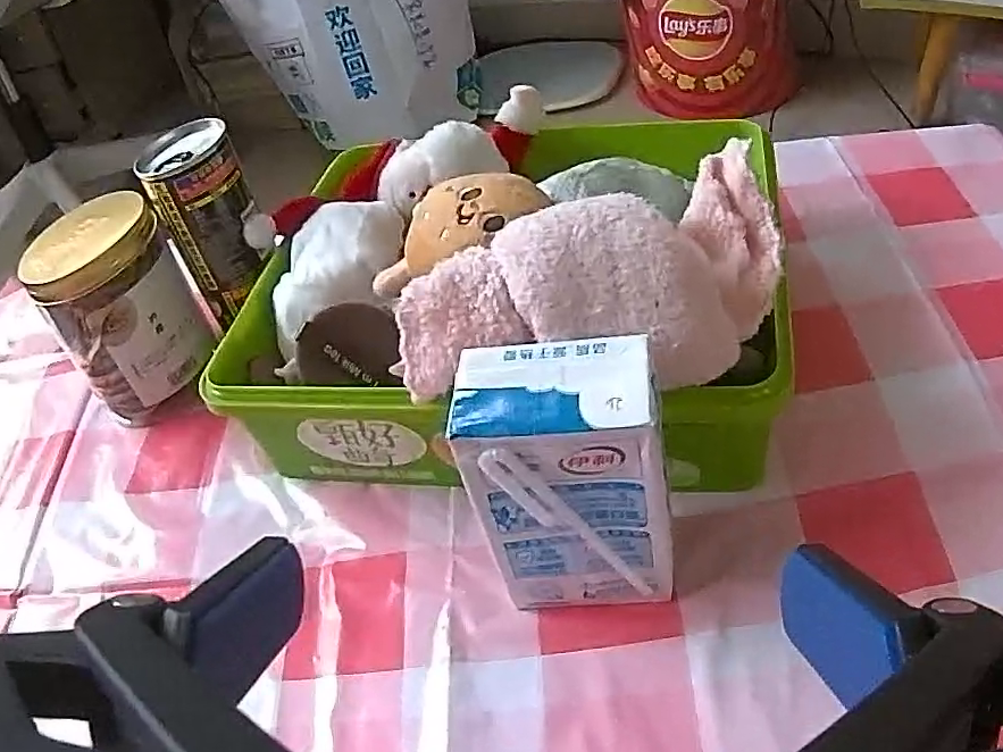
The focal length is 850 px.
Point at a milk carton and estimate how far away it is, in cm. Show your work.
Position in the image: (562, 471)
Edges: (463, 484), (663, 464)
Apparent span = √((663 − 463)² + (484 − 464)²) = 201 px
Actual span ≈ 6.2 cm
Distance from the camera = focal length × actual span ÷ apparent span = 850 × 6.2 ÷ 201 = 26.2 cm
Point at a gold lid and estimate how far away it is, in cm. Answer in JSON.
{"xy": [85, 241], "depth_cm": 39.2}
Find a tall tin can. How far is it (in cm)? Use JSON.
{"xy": [198, 214], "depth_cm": 39.6}
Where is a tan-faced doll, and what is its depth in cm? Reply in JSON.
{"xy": [469, 214], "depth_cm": 32.7}
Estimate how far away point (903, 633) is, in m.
0.088
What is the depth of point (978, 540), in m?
0.297
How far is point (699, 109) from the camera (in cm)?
112.9
